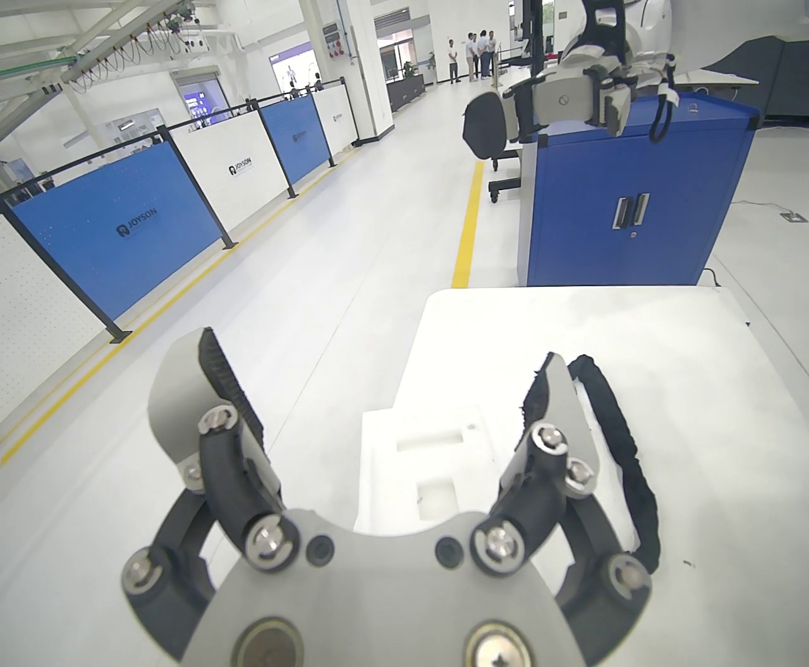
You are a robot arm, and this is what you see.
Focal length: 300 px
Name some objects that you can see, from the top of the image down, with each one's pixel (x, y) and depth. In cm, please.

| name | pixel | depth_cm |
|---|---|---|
| white barrier panel | [334, 110] | 475.2 |
| blue barrier panel | [294, 127] | 403.7 |
| white barrier panel | [234, 162] | 319.5 |
| blue metal cabinet | [597, 208] | 100.3 |
| blue barrier panel | [120, 228] | 229.4 |
| black fabric strap | [641, 504] | 34.0 |

